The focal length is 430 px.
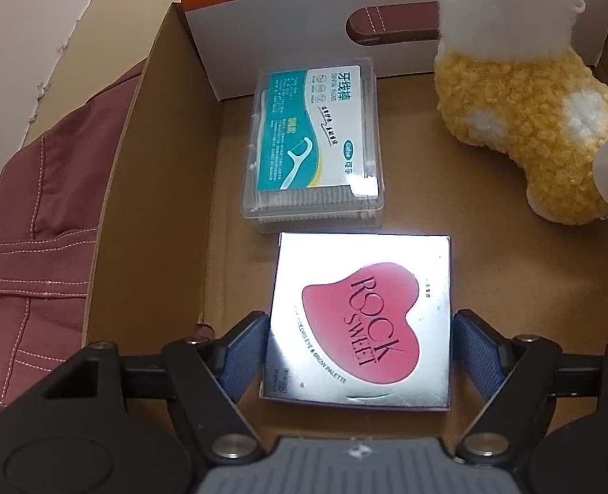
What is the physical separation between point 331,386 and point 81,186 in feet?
0.573

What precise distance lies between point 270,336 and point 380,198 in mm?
67

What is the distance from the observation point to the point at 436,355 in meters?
0.140

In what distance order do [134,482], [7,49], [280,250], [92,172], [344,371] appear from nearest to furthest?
[134,482]
[344,371]
[280,250]
[92,172]
[7,49]

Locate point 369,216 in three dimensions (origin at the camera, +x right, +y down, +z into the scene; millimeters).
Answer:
(27, -12, 176)

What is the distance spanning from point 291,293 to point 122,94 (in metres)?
0.175

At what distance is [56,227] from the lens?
0.215 m

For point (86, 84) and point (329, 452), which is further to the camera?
point (86, 84)

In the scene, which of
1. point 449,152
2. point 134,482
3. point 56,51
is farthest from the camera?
point 56,51

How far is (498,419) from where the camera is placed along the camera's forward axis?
6.5cm

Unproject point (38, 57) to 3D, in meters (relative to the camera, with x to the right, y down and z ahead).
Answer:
(-0.230, -0.150, 0.290)

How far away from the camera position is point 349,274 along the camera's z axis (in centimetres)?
15.3

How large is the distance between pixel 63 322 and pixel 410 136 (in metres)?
0.197

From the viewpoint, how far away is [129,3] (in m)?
0.321

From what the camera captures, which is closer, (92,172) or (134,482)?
(134,482)

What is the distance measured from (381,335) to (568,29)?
5.15 inches

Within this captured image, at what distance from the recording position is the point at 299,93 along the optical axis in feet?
0.617

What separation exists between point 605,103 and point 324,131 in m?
0.115

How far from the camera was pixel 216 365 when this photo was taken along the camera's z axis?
10.9 cm

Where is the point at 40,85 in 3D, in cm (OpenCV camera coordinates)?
(-22.6, -12.7, 29.6)

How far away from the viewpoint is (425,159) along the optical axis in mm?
191

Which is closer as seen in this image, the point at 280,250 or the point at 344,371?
the point at 344,371

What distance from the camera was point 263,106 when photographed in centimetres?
19.0
